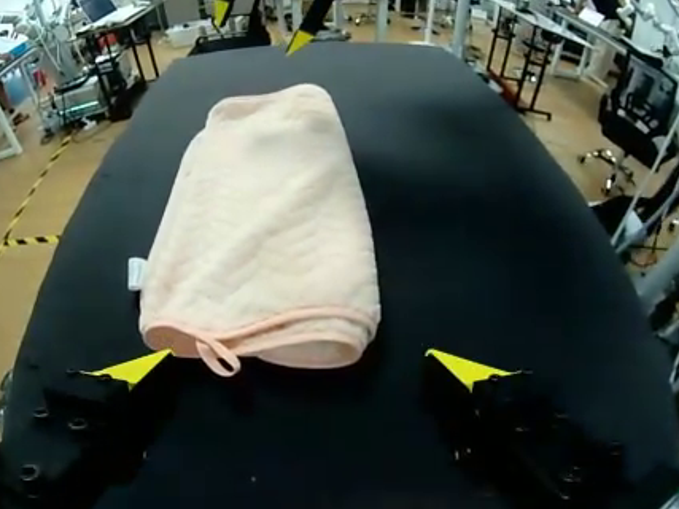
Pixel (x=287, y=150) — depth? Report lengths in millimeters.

About 341 mm

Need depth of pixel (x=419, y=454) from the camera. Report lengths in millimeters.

About 203 mm

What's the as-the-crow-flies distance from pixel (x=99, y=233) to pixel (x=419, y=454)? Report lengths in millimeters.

About 374 mm

